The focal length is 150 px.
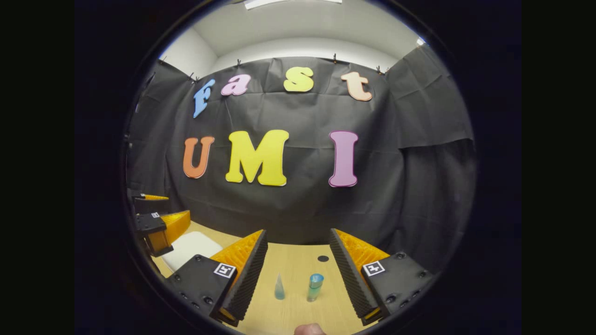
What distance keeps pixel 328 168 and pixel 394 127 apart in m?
0.558

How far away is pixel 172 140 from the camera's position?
0.885m

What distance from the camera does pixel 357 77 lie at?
0.751 meters

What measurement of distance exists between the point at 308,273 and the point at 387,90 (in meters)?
1.329

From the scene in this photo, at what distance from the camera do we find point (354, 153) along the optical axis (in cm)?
74.9

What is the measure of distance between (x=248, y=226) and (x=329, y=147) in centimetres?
66.2

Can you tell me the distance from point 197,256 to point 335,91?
100.5cm

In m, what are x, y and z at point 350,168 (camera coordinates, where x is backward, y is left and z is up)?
(-0.746, -0.279, 0.078)

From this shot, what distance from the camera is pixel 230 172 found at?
789mm

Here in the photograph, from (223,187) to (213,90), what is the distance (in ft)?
2.759

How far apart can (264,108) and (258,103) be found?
63 mm

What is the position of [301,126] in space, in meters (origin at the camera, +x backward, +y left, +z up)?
(-0.760, -0.025, 0.327)

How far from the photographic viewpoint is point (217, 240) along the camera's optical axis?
2.387 ft

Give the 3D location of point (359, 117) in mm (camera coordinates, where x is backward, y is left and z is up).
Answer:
(-744, -358, 410)

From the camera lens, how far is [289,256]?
26.23 inches

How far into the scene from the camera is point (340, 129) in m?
0.752

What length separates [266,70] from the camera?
769 millimetres

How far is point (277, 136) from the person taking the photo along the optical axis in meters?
0.766
